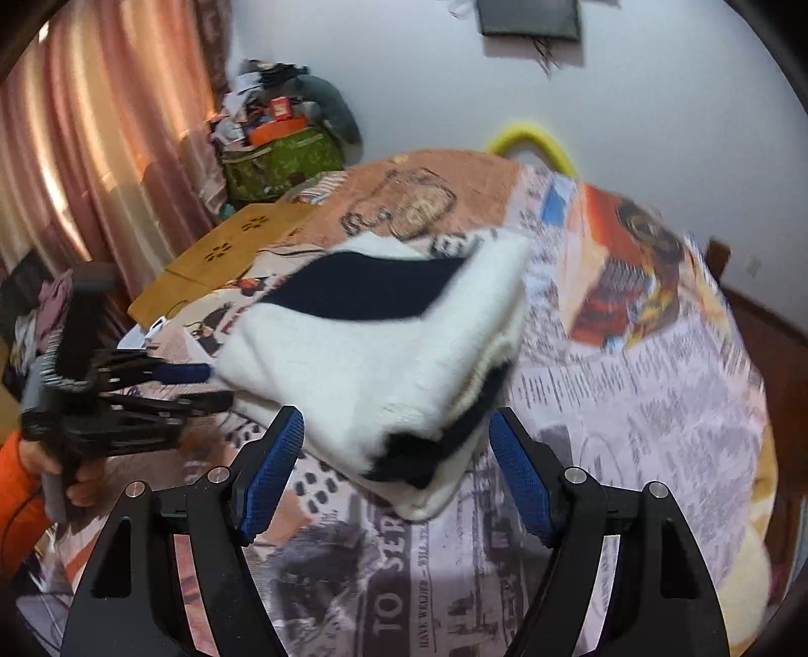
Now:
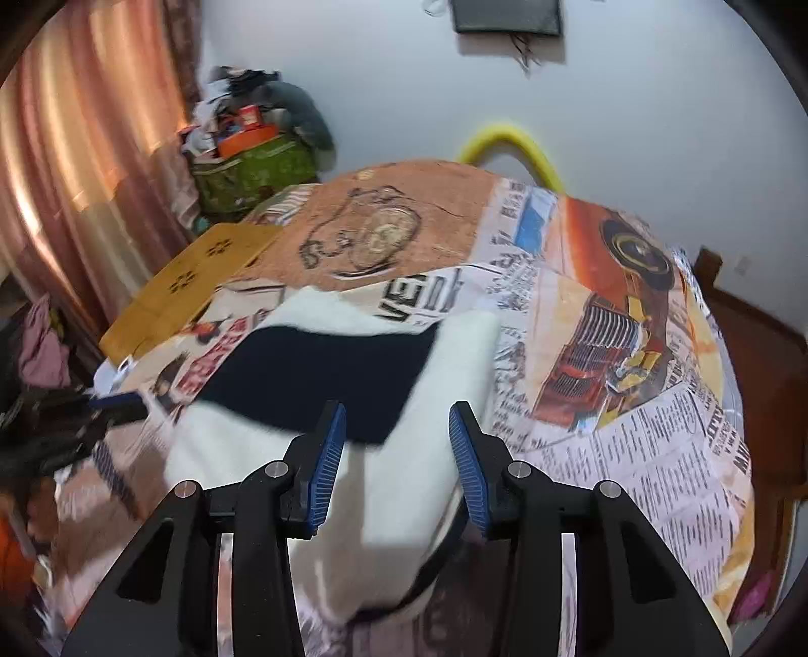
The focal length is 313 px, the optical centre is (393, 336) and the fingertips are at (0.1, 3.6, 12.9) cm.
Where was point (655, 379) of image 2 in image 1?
[670, 313]
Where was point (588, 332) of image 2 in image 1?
[610, 277]
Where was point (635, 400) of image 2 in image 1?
[654, 328]
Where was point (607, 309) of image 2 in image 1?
[624, 261]
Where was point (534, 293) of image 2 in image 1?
[561, 250]
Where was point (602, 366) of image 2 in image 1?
[624, 301]
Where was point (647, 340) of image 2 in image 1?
[660, 287]
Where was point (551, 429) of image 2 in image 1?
[585, 347]
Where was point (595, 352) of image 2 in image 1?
[617, 291]
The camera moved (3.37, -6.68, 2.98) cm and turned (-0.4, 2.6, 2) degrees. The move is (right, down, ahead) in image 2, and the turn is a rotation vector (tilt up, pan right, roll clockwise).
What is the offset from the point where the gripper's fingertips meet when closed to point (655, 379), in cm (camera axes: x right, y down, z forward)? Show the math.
Match in image 1: (670, 313)
Lens distortion: too large to triangulate
Estimated depth ≈ 18.4 cm
Right of the camera ≈ 21.1 cm
Down from the camera ≈ 3.5 cm
From the fingertips = (right, down, depth) - fingertips = (21.1, 3.5, 18.4) - (0.1, 3.6, 12.9) = (21.0, -0.1, 5.5) cm
Between the fingers? no
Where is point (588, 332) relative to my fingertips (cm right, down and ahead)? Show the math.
Match in image 1: (610, 277)
Lens distortion: too large to triangulate
Estimated depth ≈ 24.2 cm
Right of the camera ≈ 17.5 cm
Down from the camera ≈ -0.3 cm
From the fingertips = (right, down, depth) - fingertips = (17.5, -0.3, 24.2) - (0.1, 3.6, 12.9) = (17.4, -3.9, 11.3) cm
Between the fingers? no
